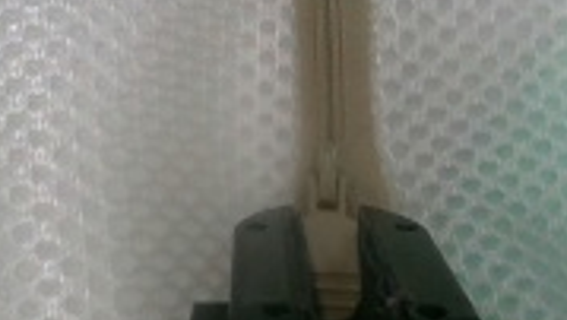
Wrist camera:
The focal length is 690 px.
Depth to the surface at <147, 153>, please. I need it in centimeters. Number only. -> 12.1
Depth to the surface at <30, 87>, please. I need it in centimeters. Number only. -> 11.9
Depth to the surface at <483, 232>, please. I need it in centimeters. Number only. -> 12.5
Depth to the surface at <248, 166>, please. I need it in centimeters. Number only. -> 10.4
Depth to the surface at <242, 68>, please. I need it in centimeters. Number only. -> 11.4
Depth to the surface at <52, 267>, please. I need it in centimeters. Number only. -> 11.3
